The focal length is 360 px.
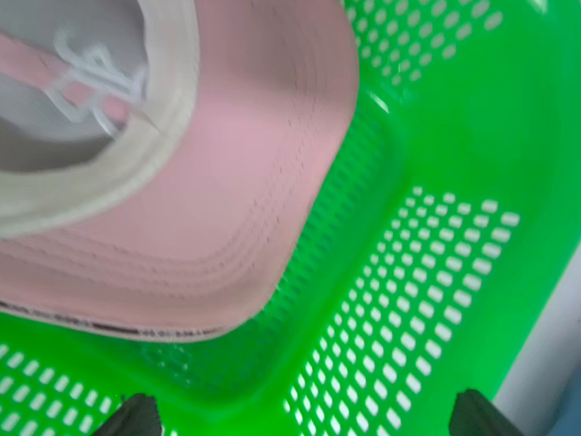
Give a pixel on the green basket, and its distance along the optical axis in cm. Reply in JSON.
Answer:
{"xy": [525, 163], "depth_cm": 14.7}

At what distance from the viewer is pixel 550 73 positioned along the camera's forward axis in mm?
133

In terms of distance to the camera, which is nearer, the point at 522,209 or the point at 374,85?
the point at 522,209

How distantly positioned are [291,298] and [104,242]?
0.103 metres

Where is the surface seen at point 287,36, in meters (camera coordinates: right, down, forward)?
(-0.001, -0.082, 0.171)

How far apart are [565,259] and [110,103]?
19.3 cm

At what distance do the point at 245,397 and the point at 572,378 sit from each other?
231mm

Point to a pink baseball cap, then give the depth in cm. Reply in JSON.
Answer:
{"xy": [244, 134], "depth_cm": 17.3}

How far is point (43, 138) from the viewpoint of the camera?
157 millimetres

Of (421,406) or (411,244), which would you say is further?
(411,244)

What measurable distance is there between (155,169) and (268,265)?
0.065 metres

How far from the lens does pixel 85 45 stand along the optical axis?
0.165 m

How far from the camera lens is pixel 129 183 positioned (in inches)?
5.93

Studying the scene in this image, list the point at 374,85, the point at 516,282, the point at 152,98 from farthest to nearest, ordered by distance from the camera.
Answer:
the point at 374,85 > the point at 152,98 > the point at 516,282

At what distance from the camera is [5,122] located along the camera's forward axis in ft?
0.507

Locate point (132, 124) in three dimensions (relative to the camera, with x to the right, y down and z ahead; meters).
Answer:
(-0.067, -0.038, 0.158)

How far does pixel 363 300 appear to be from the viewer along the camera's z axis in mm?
186

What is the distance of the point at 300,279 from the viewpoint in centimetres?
21.0

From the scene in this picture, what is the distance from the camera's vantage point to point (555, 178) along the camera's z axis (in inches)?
5.43
